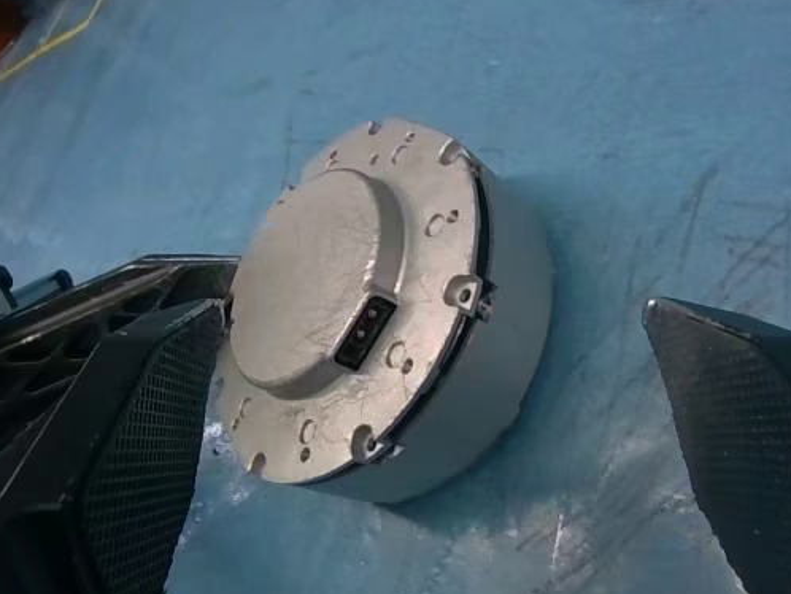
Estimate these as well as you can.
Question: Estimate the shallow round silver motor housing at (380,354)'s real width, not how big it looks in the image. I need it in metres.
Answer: 0.079 m

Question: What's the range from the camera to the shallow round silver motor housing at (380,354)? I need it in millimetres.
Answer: 134 mm

